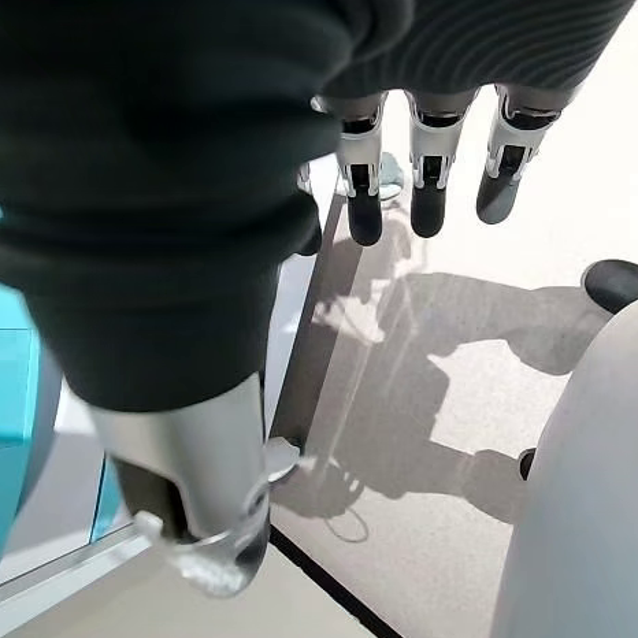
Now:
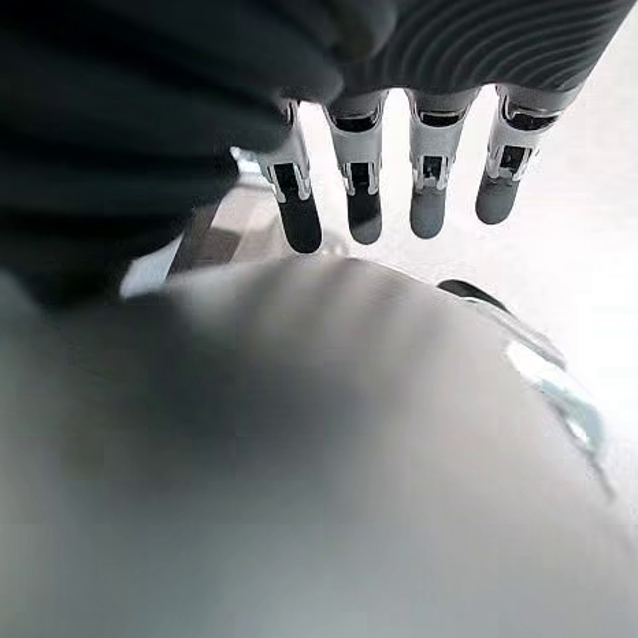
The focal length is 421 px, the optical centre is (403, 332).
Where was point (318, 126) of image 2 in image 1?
hidden
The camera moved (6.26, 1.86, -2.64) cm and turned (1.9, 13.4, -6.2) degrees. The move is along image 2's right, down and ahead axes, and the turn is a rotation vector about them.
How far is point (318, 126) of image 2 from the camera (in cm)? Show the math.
In image 1: hidden, so can't triangulate
Depth by eye ≈ 75.7 cm
